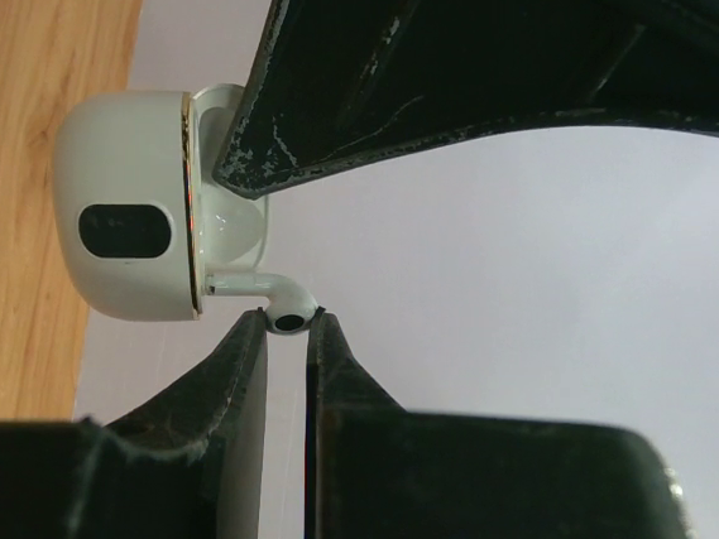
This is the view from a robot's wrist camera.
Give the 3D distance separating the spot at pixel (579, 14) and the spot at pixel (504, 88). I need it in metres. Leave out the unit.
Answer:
0.017
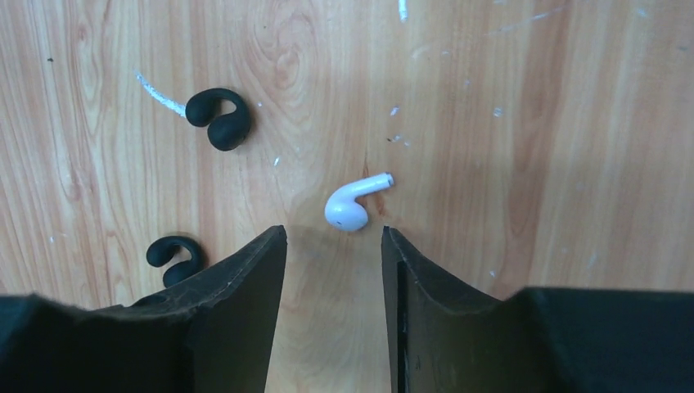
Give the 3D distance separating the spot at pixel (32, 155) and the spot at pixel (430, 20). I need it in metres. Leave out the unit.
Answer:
0.194
